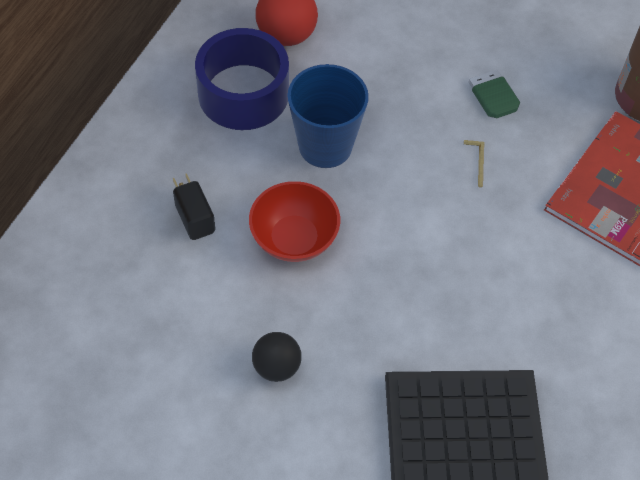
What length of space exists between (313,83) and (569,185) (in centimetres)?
26.8

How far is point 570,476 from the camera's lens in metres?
0.925

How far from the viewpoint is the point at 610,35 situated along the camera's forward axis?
118.2cm

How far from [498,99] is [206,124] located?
298mm

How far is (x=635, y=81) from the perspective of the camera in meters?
1.084

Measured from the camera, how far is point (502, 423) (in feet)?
3.050

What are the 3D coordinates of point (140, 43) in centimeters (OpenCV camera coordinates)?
(-25.0, -27.3, 152.4)

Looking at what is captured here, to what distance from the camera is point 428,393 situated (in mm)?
942

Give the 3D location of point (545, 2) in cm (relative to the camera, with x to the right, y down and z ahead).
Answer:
(24.8, -26.1, 120.5)

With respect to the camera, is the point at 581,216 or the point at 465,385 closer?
the point at 465,385

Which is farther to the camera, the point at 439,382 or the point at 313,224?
the point at 313,224

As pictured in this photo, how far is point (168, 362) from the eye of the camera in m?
0.969

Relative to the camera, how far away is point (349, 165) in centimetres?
108.5

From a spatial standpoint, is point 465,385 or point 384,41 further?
point 384,41

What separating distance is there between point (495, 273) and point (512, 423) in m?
0.156

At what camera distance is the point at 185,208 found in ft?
3.324

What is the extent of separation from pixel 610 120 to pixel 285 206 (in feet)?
1.133
